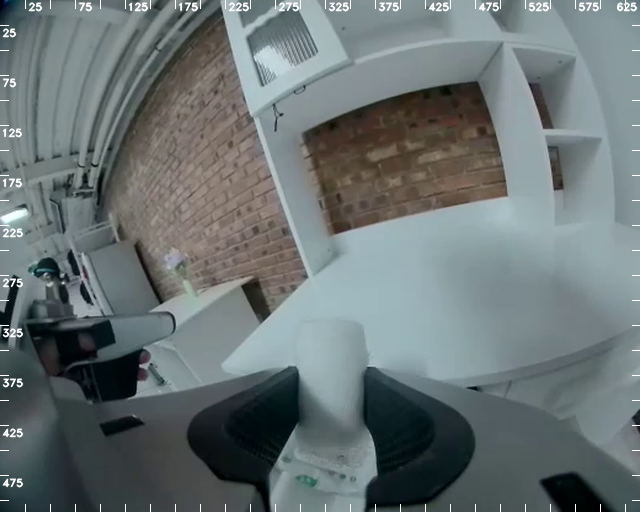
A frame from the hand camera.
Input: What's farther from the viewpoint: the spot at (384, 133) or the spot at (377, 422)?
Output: The spot at (384, 133).
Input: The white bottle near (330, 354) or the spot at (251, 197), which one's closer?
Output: The white bottle near (330, 354).
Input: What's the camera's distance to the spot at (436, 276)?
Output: Approx. 29.7 cm.
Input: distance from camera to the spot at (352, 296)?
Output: Approx. 34.3 cm.
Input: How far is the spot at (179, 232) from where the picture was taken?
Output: Approx. 119.3 cm.
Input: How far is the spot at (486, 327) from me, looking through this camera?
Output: Approx. 14.7 cm.
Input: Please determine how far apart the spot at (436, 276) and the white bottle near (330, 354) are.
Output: Approx. 28.9 cm.
